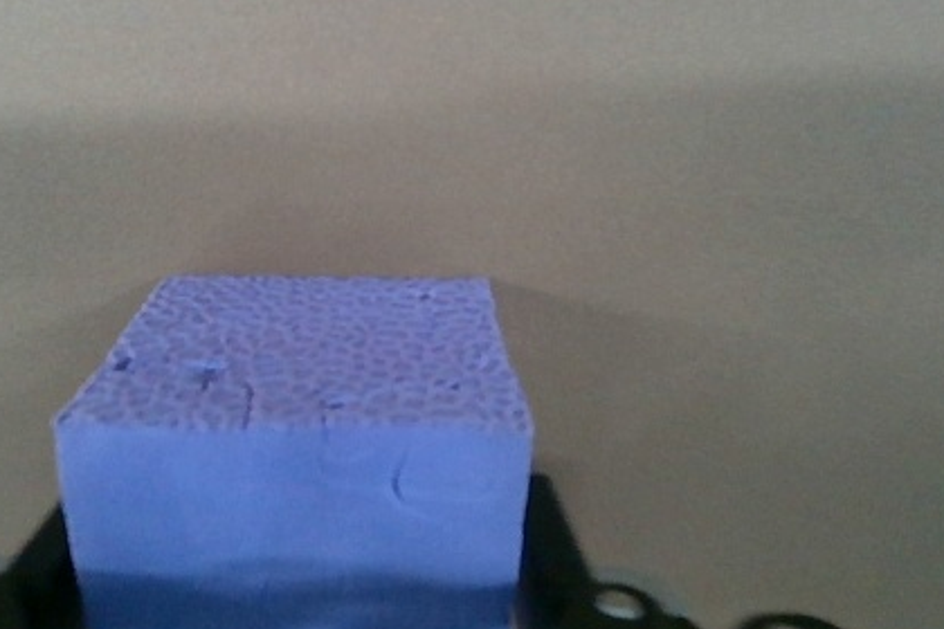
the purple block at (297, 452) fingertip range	6.4cm.
